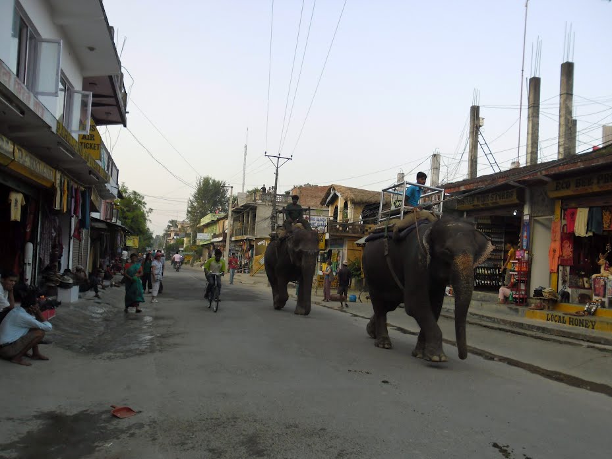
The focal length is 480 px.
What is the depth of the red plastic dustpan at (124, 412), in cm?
443.8
